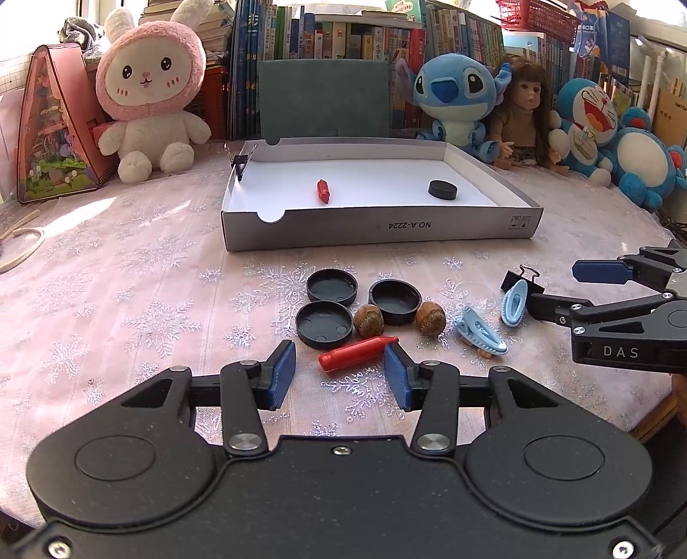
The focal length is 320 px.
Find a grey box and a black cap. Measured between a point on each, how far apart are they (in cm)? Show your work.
Grey box: pixel (378, 234), depth ≈ 25.6 cm
Black cap: pixel (442, 189), depth ≈ 34.2 cm
Gap across the image ≈ 10.5 cm
Depth gap = 34.2 − 25.6 = 8.6 cm
Total distance = √(gap across the image² + depth gap²) = √(10.5² + 8.6²) = 13.6 cm
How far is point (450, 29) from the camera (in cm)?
50.7
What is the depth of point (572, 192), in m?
0.448
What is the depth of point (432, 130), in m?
0.539
